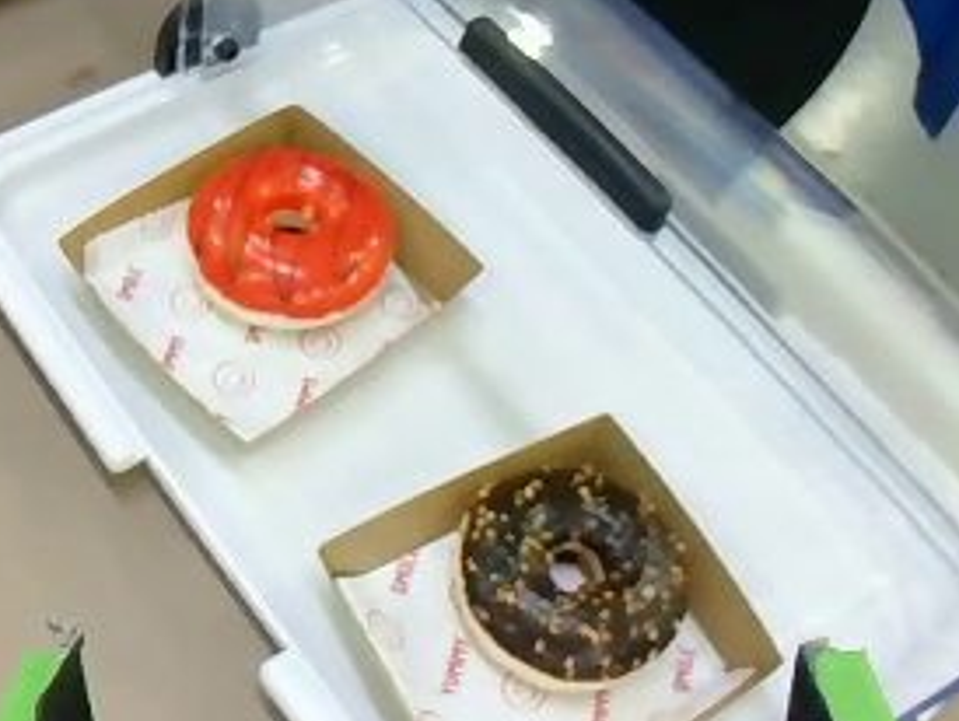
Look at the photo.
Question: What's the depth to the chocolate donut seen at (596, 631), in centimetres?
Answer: 46.9

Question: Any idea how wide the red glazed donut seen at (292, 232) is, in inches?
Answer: 3.5

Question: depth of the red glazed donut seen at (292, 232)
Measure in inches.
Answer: 21.7

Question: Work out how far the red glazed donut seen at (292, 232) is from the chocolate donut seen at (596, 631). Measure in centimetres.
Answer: 21.6

